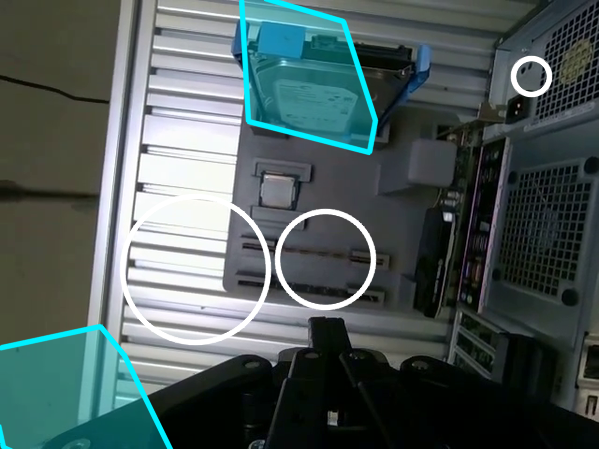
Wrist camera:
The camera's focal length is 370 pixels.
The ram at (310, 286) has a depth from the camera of 0.372 metres.
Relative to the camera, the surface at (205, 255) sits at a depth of 0.379 metres.
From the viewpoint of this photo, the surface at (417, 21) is 0.370 metres away.
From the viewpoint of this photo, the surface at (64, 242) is 1.166 metres away.
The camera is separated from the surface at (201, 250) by 0.379 metres.
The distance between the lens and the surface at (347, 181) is 0.369 metres.
